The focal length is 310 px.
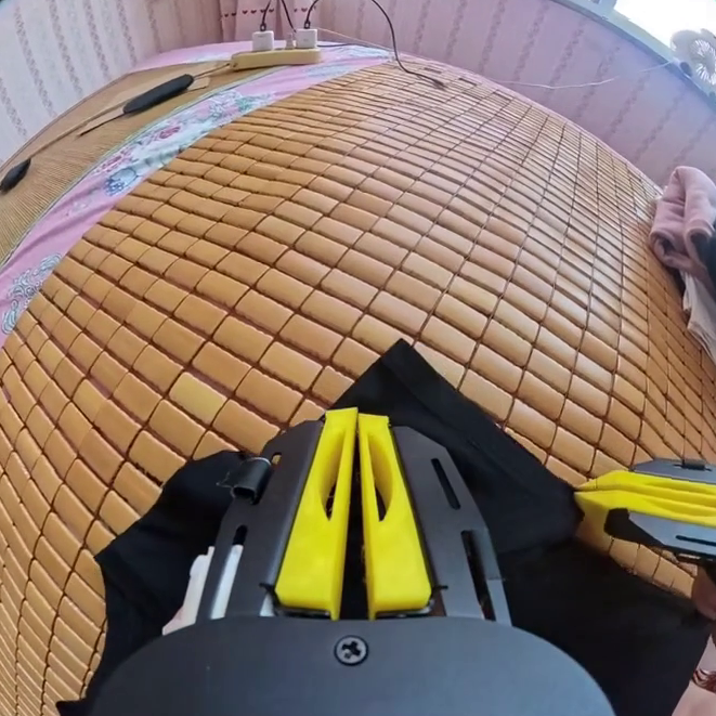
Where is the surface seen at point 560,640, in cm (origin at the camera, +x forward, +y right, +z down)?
(10.9, 13.1, 17.2)

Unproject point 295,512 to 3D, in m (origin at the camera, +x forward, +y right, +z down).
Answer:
(0.072, -0.017, 0.040)

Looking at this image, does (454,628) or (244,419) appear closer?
(454,628)

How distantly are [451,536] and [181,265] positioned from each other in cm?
25.0

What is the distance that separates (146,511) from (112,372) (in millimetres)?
101

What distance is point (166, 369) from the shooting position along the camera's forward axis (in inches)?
7.00

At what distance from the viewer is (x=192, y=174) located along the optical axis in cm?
27.1

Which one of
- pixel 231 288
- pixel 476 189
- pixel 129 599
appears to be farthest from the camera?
pixel 476 189

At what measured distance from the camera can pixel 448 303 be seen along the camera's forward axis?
0.696ft

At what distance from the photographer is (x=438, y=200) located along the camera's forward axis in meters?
0.264

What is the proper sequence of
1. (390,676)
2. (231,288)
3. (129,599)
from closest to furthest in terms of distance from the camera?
(390,676)
(129,599)
(231,288)

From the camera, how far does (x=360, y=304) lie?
20.6 cm

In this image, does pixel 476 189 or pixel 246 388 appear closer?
pixel 246 388

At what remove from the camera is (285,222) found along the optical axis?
237 millimetres

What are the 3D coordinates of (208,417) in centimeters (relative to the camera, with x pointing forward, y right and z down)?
(16.7, -8.9, 3.3)

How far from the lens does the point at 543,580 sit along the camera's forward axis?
12.9cm

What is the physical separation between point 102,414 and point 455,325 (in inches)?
9.85

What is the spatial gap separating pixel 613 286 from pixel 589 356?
114 millimetres

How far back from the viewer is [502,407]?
0.595 feet

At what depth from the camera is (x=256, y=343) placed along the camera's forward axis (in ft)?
0.620

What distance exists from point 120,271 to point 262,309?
14.6cm

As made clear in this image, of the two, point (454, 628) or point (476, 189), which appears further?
point (476, 189)

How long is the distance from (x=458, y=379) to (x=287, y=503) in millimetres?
143
